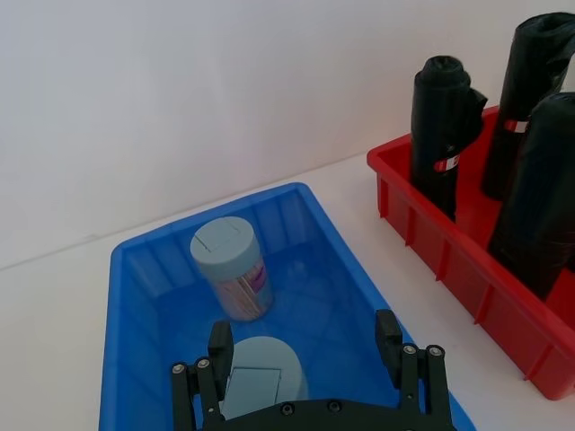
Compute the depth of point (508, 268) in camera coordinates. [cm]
Approximately 23.0 cm
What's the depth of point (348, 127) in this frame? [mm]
Approximately 422 mm
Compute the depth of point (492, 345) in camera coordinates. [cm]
Approximately 25.7 cm
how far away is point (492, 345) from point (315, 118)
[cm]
Approximately 27.5 cm
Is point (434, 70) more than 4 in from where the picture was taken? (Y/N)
Y
